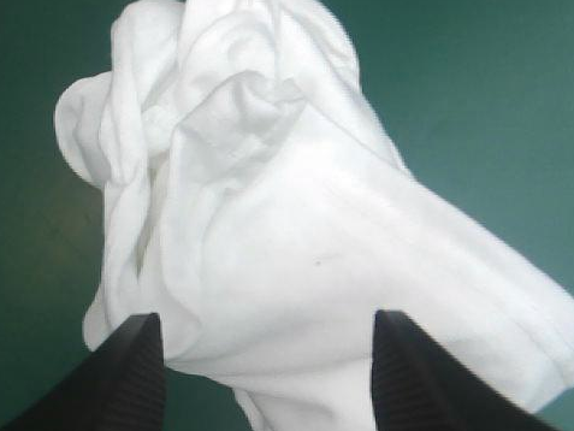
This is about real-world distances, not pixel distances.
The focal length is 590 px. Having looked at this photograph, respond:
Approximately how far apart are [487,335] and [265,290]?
0.074m

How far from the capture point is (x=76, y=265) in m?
0.279

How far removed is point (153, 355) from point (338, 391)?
11.2 cm

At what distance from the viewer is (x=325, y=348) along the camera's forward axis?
0.687 ft

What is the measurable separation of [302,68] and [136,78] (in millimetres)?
62

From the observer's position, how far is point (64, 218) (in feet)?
0.922

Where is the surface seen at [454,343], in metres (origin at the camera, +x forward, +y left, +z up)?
(0.203, -0.055, -0.042)

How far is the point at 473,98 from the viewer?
255 mm

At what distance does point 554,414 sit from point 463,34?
15.8cm

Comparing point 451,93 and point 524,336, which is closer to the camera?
point 524,336

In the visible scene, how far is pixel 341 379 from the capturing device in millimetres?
210

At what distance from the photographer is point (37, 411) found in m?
0.083

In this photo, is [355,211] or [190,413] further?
[190,413]

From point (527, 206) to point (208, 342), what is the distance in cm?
14.1

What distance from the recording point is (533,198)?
0.823 feet

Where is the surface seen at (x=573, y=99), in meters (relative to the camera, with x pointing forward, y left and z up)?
(0.249, -0.116, 0.047)

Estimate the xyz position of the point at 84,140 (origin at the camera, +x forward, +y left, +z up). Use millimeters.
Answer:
(248, 86, 32)

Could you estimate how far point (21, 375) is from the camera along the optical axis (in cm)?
28.0

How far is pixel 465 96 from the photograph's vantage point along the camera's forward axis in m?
0.256

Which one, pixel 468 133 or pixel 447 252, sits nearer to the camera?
pixel 447 252
